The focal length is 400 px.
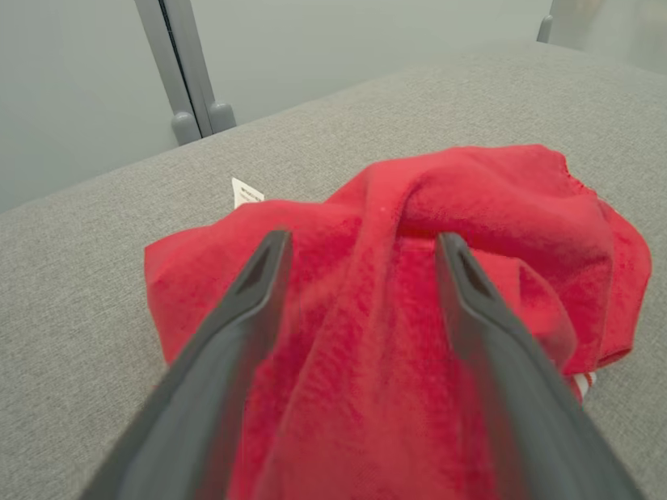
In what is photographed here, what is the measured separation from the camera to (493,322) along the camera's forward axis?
0.08 meters

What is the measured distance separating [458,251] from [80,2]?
636 millimetres

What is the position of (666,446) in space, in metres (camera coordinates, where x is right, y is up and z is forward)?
(0.145, -0.086, 0.165)

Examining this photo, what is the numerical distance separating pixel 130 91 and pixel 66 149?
0.13m

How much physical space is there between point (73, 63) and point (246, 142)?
0.37m

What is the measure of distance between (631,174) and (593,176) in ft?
0.11

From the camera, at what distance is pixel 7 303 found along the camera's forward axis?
226 millimetres

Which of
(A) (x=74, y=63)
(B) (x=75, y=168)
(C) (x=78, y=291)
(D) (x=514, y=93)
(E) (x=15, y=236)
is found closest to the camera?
(C) (x=78, y=291)

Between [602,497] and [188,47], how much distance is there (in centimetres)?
71.4

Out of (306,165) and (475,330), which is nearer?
(475,330)

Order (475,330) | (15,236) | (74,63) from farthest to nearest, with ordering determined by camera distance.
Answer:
(74,63) → (15,236) → (475,330)

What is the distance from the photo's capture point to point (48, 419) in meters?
0.18

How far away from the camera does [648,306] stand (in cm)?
20.9

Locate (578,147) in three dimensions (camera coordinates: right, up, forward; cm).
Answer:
(20.7, 8.7, 31.9)

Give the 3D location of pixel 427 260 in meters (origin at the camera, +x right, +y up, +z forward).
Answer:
(0.026, -0.003, 0.107)

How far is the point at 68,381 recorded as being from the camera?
190 mm

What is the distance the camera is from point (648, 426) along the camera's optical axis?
17.0 cm

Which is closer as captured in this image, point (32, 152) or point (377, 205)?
point (377, 205)

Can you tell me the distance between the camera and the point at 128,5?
0.53m

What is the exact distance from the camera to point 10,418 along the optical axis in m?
0.18

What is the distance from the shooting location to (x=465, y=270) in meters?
0.09

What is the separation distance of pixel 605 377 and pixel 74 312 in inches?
10.69

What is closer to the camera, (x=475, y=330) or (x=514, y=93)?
(x=475, y=330)
